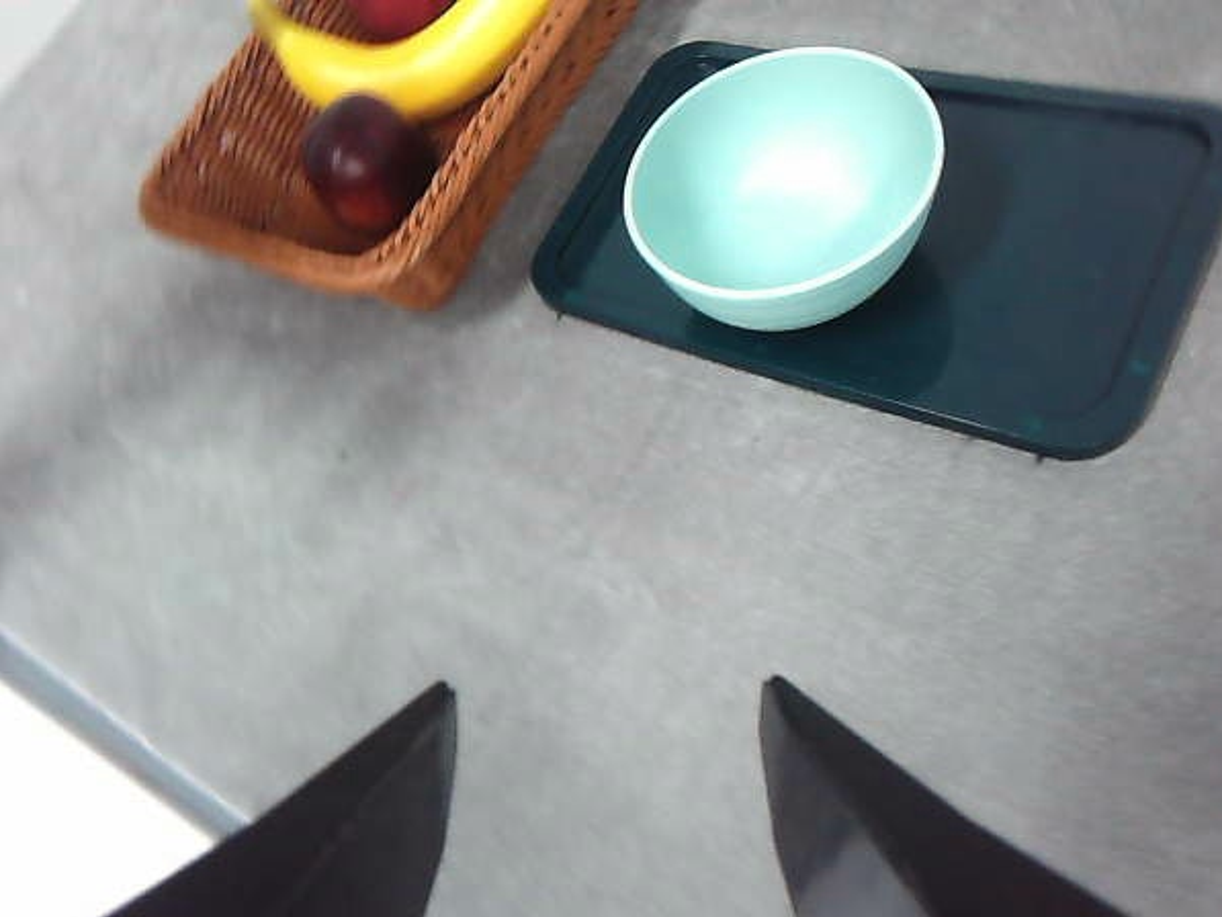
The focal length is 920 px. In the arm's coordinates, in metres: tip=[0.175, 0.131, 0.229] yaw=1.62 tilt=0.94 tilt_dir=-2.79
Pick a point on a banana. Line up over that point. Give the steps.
Banana: at (414, 68)
Going straight down, the gripper lands at: (855, 886)
Gap right in the picture ≈ -0.163 m
Gap up in the picture ≈ 0.383 m
Picture right, in the arm's axes = (cos(yaw), sin(yaw)) = (cos(1.62), sin(1.62)) = (-0.049, 0.999)
Picture up, in the arm's axes = (-sin(yaw), cos(yaw)) = (-0.999, -0.049)
Move = gap right × picture right + gap up × picture up = -0.163 × (-0.049, 0.999) + 0.383 × (-0.999, -0.049) = (-0.375, -0.182) m
Target = tip + move = (0.175, 0.131) + (-0.375, -0.182) = (-0.200, -0.051) m
Length of the move = √((-0.375)² + (-0.182)²) = 0.417 m
Lined up already (within 0.02 m)? 0.417 ≥ 0.02, so no
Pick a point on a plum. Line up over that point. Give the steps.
Plum: at (365, 162)
Going straight down, the gripper lands at: (855, 886)
Gap right in the picture ≈ -0.177 m
Gap up in the picture ≈ 0.314 m
Picture right, in the arm's axes = (cos(yaw), sin(yaw)) = (cos(1.62), sin(1.62)) = (-0.049, 0.999)
Picture up, in the arm's axes = (-sin(yaw), cos(yaw)) = (-0.999, -0.049)
Move = gap right × picture right + gap up × picture up = -0.177 × (-0.049, 0.999) + 0.314 × (-0.999, -0.049) = (-0.305, -0.192) m
Target = tip + move = (0.175, 0.131) + (-0.305, -0.192) = (-0.130, -0.061) m
Length of the move = √((-0.305)² + (-0.192)²) = 0.360 m
Lined up already (within 0.02 m)? 0.360 ≥ 0.02, so no
